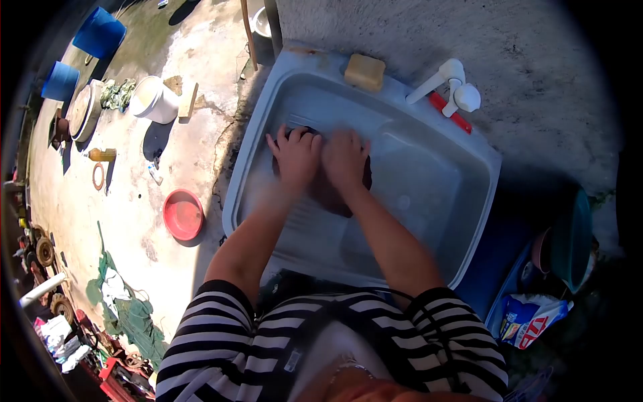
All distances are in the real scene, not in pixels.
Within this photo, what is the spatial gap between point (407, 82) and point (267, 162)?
1.425 ft

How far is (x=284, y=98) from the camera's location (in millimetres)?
497

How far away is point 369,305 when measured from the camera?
27.4 cm

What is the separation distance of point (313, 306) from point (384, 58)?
53.1 centimetres

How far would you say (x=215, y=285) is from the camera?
0.261m

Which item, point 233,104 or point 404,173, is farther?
point 233,104

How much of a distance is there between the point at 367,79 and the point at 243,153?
1.118 feet

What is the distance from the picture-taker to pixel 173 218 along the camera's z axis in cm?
142.8

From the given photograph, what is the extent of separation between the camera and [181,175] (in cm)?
161.6

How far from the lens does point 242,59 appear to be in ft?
4.383

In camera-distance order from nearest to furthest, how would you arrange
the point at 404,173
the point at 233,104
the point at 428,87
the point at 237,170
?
the point at 428,87, the point at 237,170, the point at 404,173, the point at 233,104

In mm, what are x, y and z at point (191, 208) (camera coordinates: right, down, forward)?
(-1031, 77, 1456)

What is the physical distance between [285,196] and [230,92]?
57.91 inches

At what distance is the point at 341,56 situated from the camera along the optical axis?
427mm

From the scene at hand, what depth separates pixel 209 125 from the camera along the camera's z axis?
1419 millimetres

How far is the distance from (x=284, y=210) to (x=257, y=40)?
5.518 feet

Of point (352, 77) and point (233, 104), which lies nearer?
point (352, 77)

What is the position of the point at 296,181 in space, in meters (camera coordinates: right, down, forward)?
(-0.043, -0.037, 0.418)

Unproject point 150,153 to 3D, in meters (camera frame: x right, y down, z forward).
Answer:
(-1.500, -0.407, 1.365)

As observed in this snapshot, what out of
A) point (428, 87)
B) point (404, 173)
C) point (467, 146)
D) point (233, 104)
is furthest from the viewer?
point (233, 104)

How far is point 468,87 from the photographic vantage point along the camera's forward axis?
211mm

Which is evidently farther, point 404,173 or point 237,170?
point 404,173

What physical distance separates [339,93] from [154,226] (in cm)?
196.8
